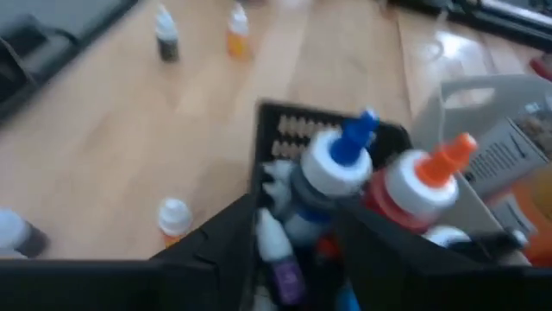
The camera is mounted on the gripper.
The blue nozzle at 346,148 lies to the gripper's right.
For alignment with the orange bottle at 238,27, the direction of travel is left.
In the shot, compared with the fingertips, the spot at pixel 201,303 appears lower.
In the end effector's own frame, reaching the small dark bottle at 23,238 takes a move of 14.0 centimetres left, 3.4 centimetres down and 2.3 centimetres forward.
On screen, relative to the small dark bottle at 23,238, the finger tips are higher.
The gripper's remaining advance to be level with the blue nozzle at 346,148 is 1.6 centimetres.
